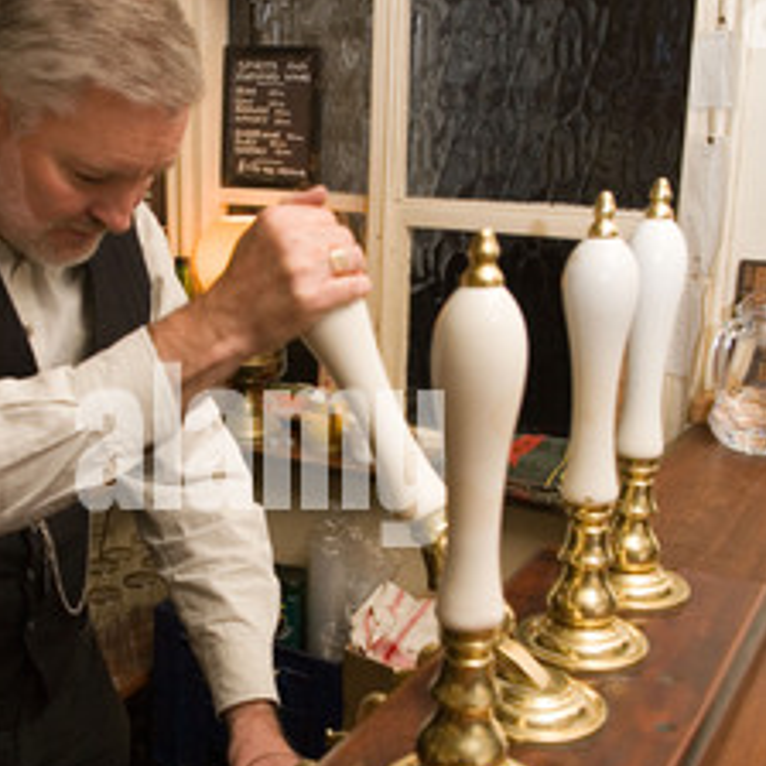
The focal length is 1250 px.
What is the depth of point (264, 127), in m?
3.180
